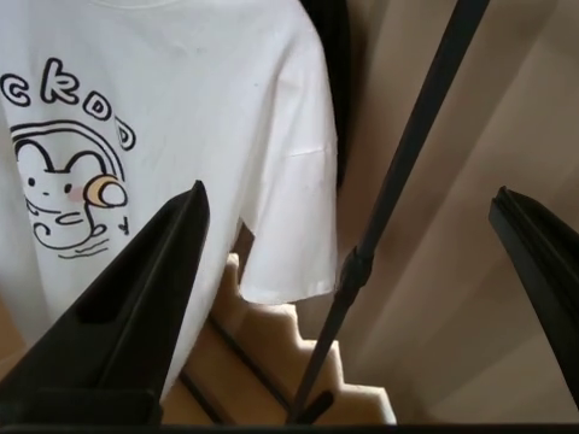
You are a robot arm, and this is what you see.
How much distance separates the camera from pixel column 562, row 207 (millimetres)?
487
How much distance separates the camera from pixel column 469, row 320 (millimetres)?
739
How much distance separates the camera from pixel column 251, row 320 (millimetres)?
1184
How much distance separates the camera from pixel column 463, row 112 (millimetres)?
514
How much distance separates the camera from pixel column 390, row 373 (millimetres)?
1050
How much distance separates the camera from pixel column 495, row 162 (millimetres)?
518
